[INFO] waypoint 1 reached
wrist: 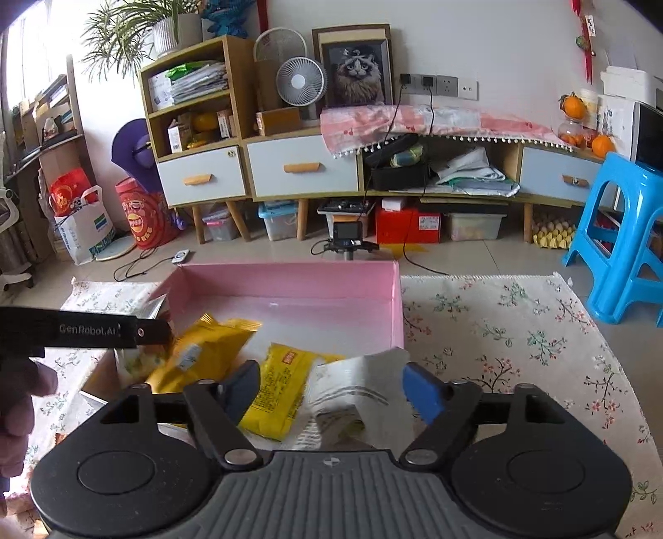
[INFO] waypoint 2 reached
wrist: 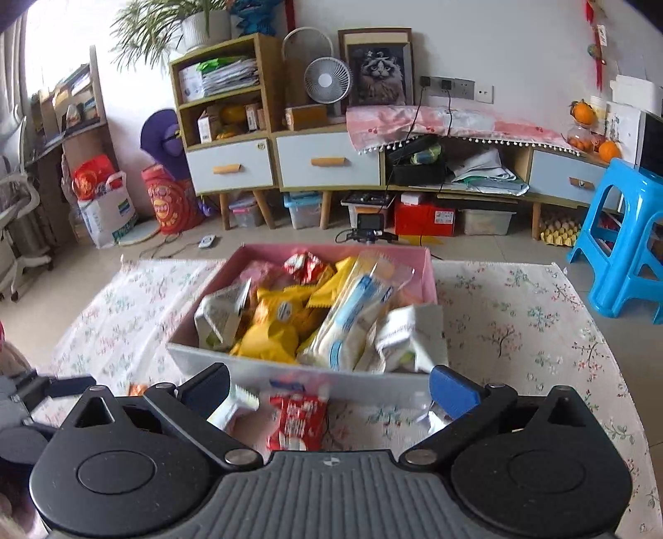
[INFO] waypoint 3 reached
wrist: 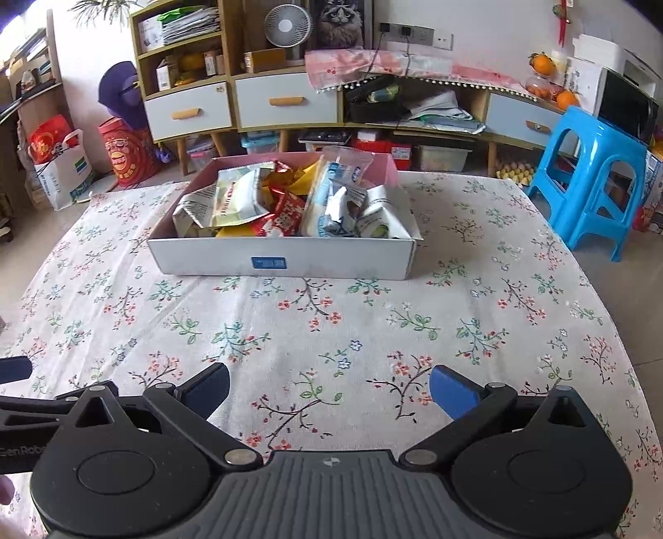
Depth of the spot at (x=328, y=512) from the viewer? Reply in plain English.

Around 41 millimetres.

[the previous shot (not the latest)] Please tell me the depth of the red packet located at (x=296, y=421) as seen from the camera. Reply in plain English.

It's about 209 millimetres away.

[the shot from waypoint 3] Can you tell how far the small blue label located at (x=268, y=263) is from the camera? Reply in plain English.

Depth: 267 millimetres.

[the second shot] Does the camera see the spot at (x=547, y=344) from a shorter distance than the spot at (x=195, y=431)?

No.

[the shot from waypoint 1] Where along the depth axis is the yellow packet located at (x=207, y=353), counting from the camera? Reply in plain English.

Around 223 millimetres.

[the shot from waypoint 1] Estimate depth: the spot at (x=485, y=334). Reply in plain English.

The spot at (x=485, y=334) sits about 262 millimetres away.

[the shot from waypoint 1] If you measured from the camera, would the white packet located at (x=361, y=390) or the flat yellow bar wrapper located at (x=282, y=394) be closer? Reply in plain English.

the white packet

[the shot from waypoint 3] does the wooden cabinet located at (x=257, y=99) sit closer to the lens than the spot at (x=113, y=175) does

Yes.

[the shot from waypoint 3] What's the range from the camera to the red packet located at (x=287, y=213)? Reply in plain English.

Roughly 261 millimetres.

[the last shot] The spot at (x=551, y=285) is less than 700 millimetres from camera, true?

Yes.

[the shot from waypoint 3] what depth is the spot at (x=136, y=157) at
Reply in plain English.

It's roughly 1094 millimetres from the lens.

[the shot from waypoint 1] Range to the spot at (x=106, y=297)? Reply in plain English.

377 millimetres or so.

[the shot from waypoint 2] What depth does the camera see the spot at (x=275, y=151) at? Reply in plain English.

The spot at (x=275, y=151) sits about 1001 millimetres away.

